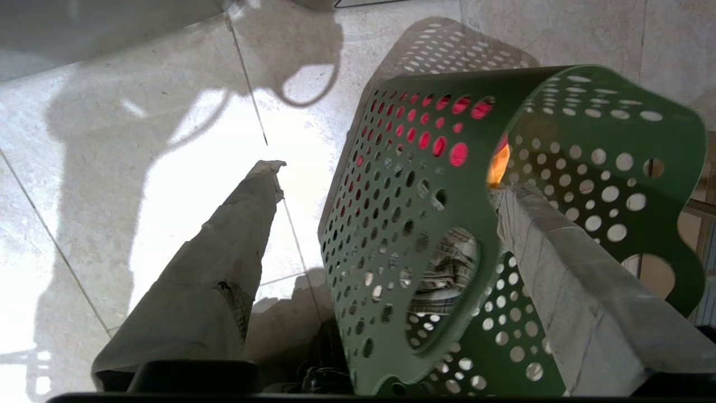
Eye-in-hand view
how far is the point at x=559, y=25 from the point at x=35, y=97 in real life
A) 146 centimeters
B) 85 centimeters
B
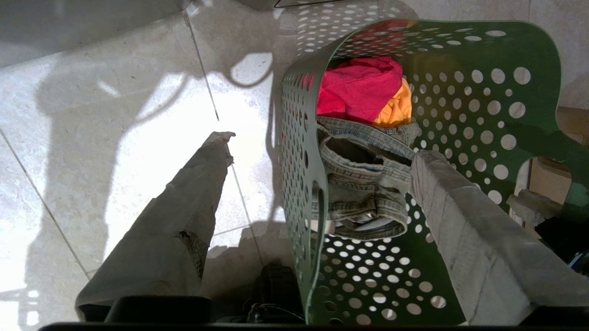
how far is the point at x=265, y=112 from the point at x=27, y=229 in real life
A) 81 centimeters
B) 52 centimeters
B
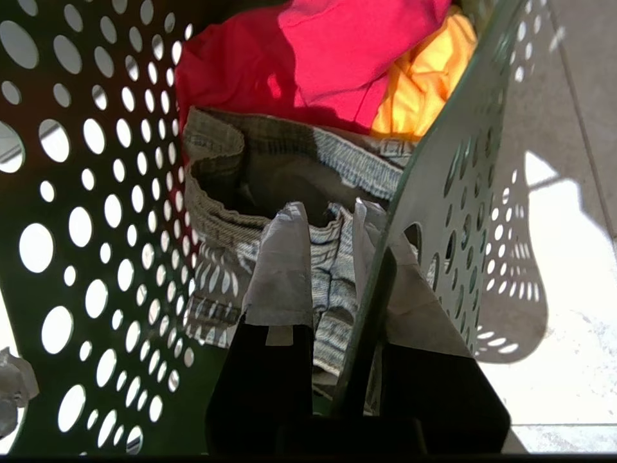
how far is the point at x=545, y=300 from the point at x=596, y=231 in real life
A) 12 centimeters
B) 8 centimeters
B
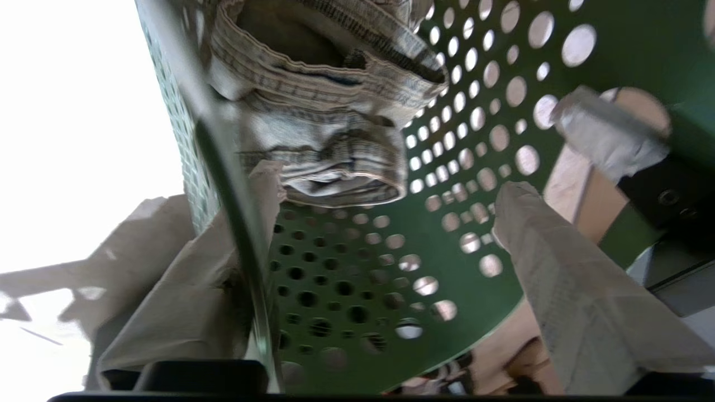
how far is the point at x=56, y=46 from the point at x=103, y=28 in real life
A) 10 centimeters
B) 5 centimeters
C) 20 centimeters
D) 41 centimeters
B
